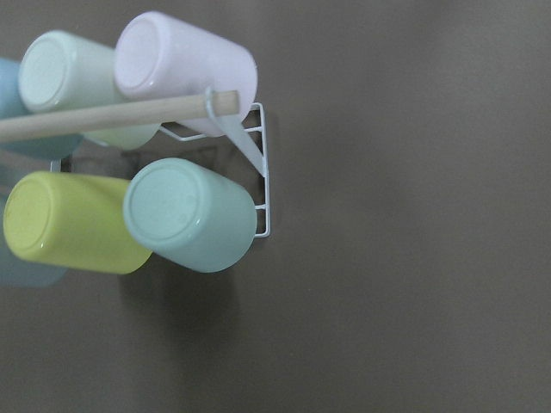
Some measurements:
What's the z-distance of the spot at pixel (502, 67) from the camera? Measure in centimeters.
38.2 cm.

